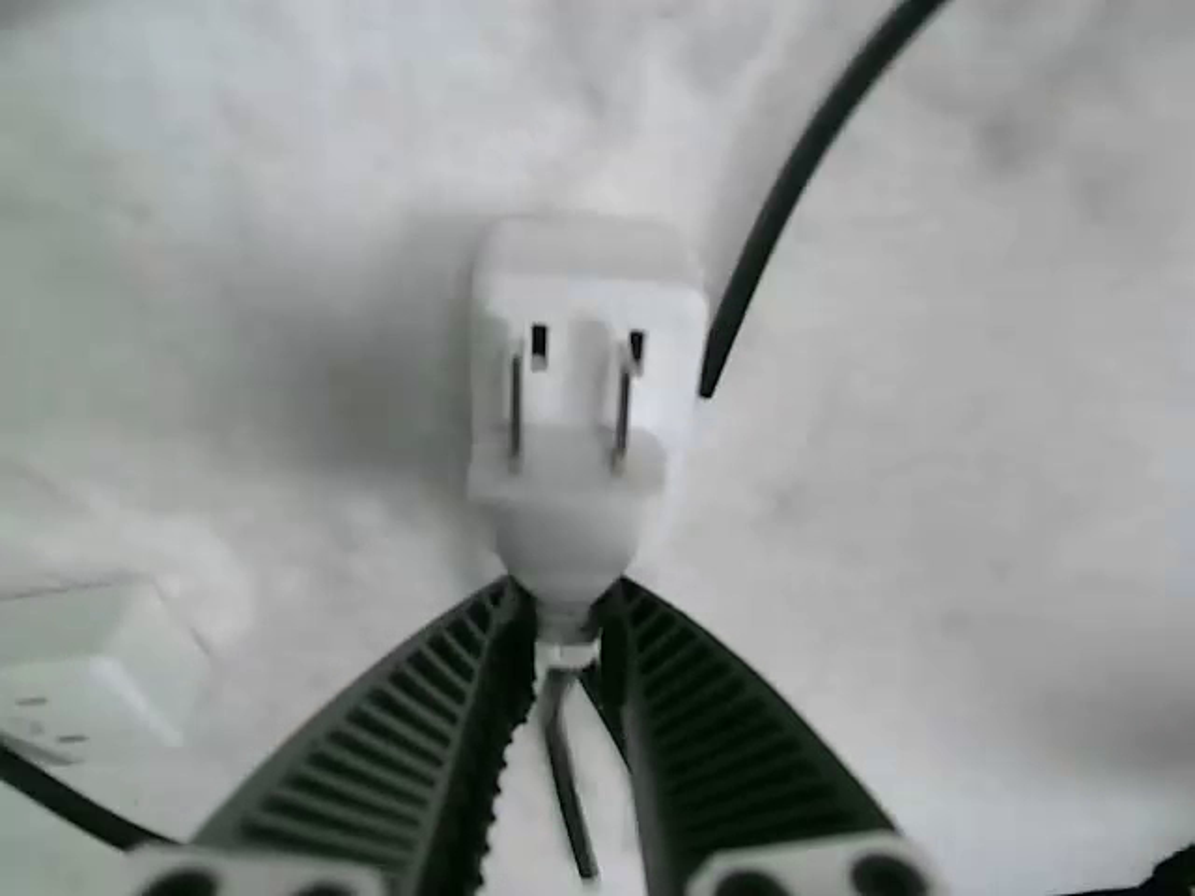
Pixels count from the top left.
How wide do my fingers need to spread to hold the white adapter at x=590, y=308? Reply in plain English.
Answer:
Somewhere near 3.2 cm.
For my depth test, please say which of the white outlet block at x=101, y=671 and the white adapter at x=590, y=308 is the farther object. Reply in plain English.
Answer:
the white outlet block
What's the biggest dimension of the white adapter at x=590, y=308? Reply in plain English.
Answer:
Around 5.8 cm, longest side.
